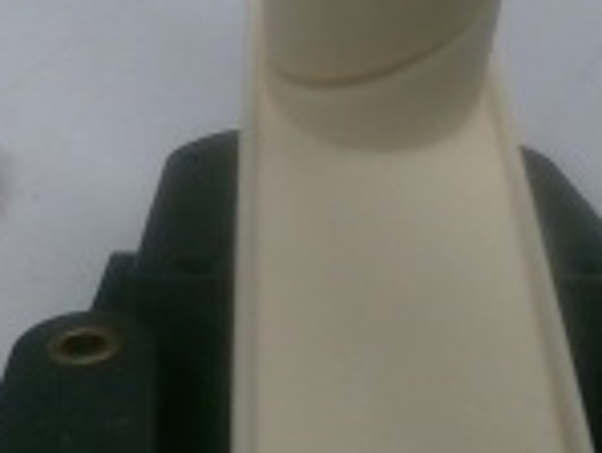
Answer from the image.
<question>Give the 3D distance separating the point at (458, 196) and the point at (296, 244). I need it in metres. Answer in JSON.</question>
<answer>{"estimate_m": 0.017}</answer>
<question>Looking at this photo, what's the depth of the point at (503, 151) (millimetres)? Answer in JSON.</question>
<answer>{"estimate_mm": 92}</answer>
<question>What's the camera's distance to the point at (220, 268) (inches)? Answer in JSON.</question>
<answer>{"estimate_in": 3.3}</answer>
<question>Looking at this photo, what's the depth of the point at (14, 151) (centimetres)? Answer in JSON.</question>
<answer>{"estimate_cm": 21.0}</answer>
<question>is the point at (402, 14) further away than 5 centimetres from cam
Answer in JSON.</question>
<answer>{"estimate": true}</answer>
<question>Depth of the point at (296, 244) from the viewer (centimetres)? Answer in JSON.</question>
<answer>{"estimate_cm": 8.4}</answer>
